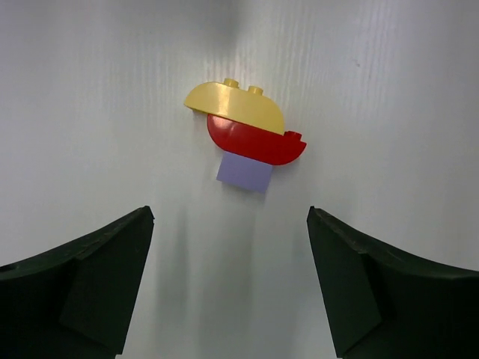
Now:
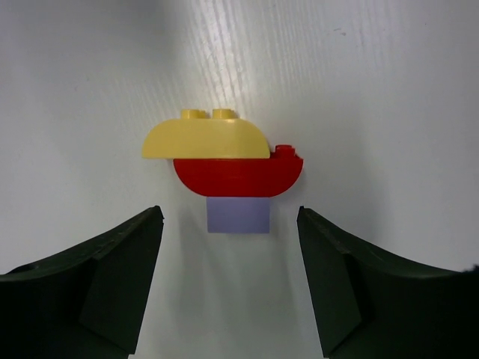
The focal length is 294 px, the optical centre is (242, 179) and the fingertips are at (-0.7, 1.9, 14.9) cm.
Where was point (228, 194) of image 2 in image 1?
[243, 153]
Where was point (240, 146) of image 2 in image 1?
[264, 119]
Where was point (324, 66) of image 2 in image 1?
[338, 83]
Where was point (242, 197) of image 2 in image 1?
[253, 159]
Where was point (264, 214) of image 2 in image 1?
[266, 177]
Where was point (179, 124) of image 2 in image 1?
[221, 88]
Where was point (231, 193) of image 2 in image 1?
[245, 153]
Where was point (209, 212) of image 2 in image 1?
[222, 163]
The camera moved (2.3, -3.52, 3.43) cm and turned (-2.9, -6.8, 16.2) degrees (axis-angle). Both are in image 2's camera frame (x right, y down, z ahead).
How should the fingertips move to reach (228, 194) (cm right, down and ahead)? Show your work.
Same point in image 1: (243, 153)
Lens distortion: small
Without the rotation = (243, 153) rotated by (2.9, 6.8, -16.2) degrees = (268, 134)
Shift in y = 134 − 194 = -60 px
Pixels from centre = 134 − 179 = -45 px
Depth = (focal length × move down − pixels from centre × move ahead) ÷ shift = (294 × (-3.52) − (-45) × 3.43) ÷ (-60) = (-1034.88 − (-154.35)) ÷ (-60) = -880.53 ÷ (-60) = 14.7 cm
Right of the camera = (x − centre x) × depth ÷ focal length = (228 − 242) × 14.7 ÷ 294 = -0.7 cm
Down from the camera = (y − centre y) × depth ÷ focal length = (194 − 179) × 14.7 ÷ 294 = 0.8 cm
From the fingertips = (right, down, depth) − fingertips = (-0.7, 0.8, 14.7) − (-0.7, 1.9, 14.9) = (0.0, -1.1, -0.2) cm
Would the fingertips close on that exact spot? maybe
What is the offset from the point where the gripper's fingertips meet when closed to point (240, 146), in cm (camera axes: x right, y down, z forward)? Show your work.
Same point in image 1: (264, 119)
Lens distortion: small
Without the rotation = (264, 119) rotated by (2.9, 6.8, -16.2) degrees = (279, 94)
Shift in y = 94 − 146 = -52 px
Pixels from centre = 94 − 179 = -85 px
Depth = (focal length × move down − pixels from centre × move ahead) ÷ shift = (294 × (-3.52) − (-85) × 3.43) ÷ (-52) = (-1034.88 − (-291.55)) ÷ (-52) = -743.33 ÷ (-52) = 14.3 cm
Right of the camera = (x − centre x) × depth ÷ focal length = (240 − 242) × 14.3 ÷ 294 = -0.1 cm
Down from the camera = (y − centre y) × depth ÷ focal length = (146 − 179) × 14.3 ÷ 294 = -1.6 cm
From the fingertips = (right, down, depth) − fingertips = (-0.1, -1.6, 14.3) − (-0.7, 1.9, 14.9) = (0.6, -3.5, -0.6) cm
Would the fingertips close on that exact spot? no
